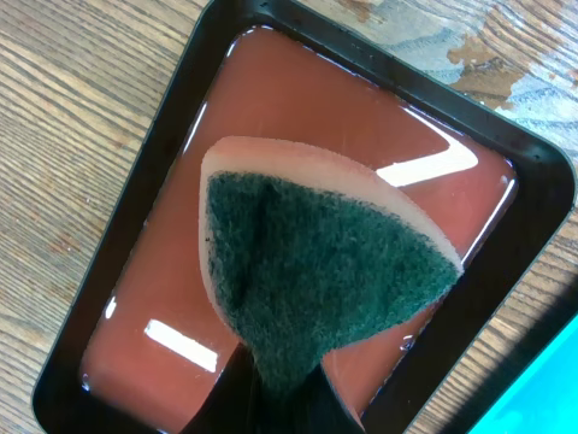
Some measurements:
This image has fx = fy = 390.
Depth-wise, which is further back, the black-rimmed red tray @ [296, 97] or the sponge @ [308, 254]? The black-rimmed red tray is more distant.
quick q: the spot at [536, 327] farther from cam than the spot at [317, 400]? Yes.
Of the spot at [130, 334] and the spot at [463, 138], which has the smaller depth? The spot at [463, 138] is nearer the lens.
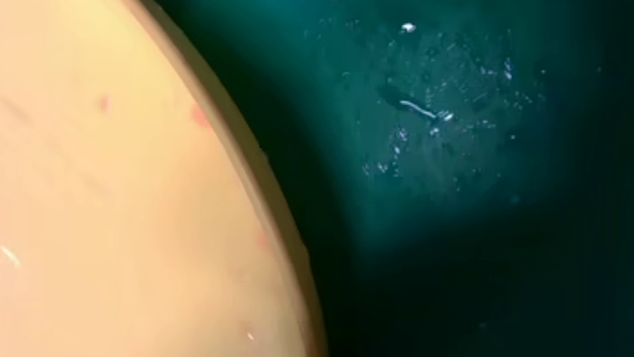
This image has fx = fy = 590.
Of the yellow plate @ [26, 220] and the spot at [505, 188], which has the smaller depth? The spot at [505, 188] is nearer the lens.
